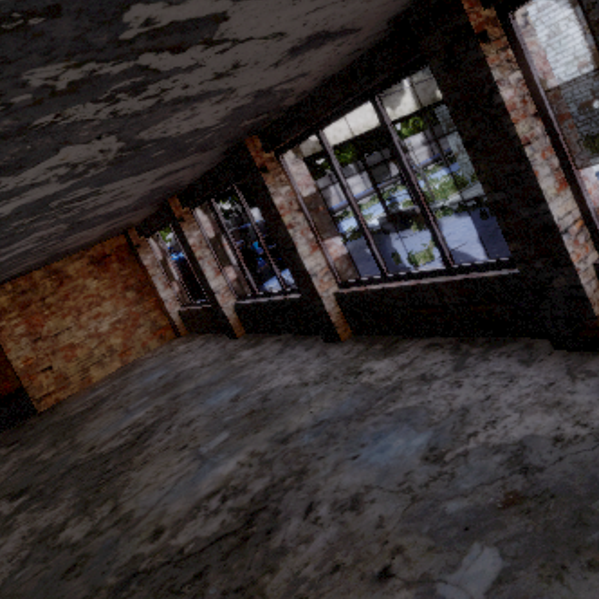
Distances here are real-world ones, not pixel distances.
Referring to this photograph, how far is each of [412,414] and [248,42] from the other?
3448 millimetres

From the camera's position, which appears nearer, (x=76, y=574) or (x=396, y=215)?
(x=76, y=574)

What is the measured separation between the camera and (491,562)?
10.5 ft

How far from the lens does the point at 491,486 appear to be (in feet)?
12.4

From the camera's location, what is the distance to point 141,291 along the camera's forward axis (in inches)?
666

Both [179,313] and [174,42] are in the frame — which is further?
[179,313]

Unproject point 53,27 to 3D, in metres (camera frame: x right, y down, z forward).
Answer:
(-0.94, -1.07, 2.31)

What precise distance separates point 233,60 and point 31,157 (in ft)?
5.12

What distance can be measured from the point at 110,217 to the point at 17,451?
16.4ft

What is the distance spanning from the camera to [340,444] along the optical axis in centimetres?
550

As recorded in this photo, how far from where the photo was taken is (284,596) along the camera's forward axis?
395 cm

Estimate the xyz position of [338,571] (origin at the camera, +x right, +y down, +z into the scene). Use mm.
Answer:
(284, 1652, 3879)

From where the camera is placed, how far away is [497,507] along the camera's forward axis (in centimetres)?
357

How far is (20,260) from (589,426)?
1048cm

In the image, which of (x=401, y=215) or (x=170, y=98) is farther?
(x=401, y=215)

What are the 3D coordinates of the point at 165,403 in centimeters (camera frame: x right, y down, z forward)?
(-210, 161, 1037)

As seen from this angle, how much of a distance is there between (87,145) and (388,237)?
2115cm

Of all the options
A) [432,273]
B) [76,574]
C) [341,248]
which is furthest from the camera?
[341,248]

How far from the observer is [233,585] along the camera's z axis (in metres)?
4.37

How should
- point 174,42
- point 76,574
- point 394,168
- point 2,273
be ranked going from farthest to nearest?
point 394,168, point 2,273, point 76,574, point 174,42

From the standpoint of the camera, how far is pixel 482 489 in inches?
149

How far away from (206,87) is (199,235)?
27.0 ft

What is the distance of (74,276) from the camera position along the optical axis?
16.3m
